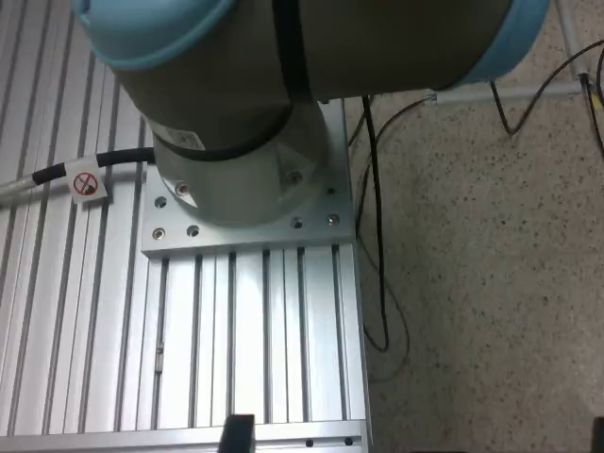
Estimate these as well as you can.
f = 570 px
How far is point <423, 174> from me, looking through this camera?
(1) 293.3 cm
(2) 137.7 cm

2

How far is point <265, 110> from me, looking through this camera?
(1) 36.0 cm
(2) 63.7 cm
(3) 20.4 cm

1

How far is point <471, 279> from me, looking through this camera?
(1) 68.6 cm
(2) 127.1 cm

2

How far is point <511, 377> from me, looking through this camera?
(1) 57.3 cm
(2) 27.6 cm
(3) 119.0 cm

3

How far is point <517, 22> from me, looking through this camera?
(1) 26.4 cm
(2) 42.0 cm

1

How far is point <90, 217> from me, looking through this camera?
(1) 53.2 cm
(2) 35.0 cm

1

